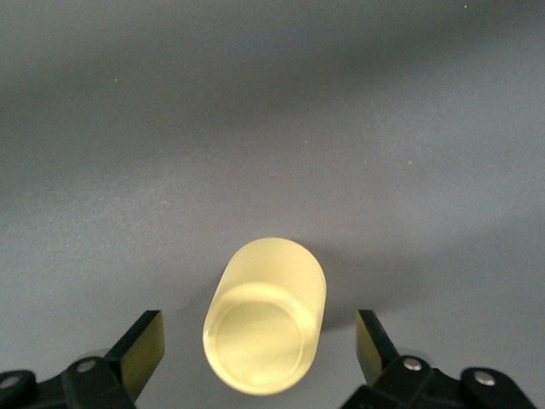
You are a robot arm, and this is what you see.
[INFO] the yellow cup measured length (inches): 3.7
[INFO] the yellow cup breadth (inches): 2.3
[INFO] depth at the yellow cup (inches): 6.1
